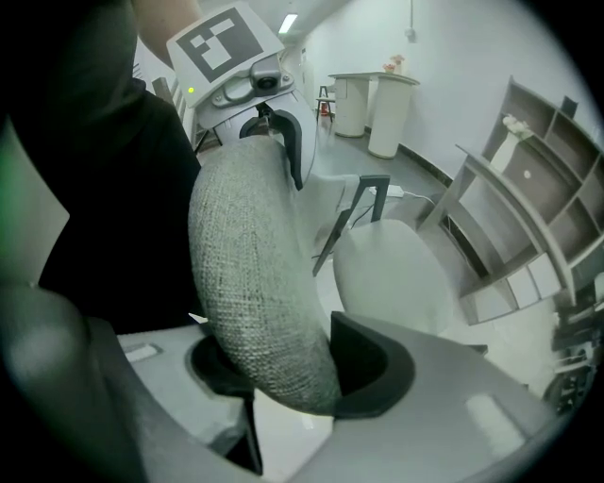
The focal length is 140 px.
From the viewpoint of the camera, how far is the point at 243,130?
0.122 metres

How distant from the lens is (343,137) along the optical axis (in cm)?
159.1

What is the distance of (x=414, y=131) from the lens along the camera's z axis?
3.427 ft

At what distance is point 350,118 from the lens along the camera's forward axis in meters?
1.388

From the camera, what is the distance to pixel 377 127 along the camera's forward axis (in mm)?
1053

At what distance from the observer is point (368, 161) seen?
1.196 metres

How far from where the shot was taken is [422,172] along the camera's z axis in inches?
42.08

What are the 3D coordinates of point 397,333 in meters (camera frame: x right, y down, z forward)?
(0.049, 0.048, 0.058)

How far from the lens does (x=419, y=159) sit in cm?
113.2

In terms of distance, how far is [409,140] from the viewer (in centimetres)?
116.3

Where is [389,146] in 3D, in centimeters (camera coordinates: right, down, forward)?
(83.7, -92.6, 111.4)
